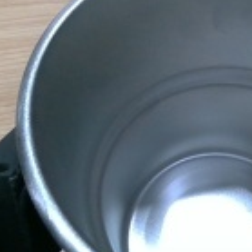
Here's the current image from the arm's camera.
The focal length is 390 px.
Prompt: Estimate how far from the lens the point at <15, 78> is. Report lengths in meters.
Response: 0.186 meters

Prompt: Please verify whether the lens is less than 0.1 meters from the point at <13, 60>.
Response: nope

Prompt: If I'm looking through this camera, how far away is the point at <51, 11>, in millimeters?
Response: 207 millimeters

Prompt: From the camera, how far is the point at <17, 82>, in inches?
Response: 7.3 inches

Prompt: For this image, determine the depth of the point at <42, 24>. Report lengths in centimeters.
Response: 20.3 centimeters

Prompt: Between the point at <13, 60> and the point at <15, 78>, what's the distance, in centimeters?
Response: 1.1 centimeters

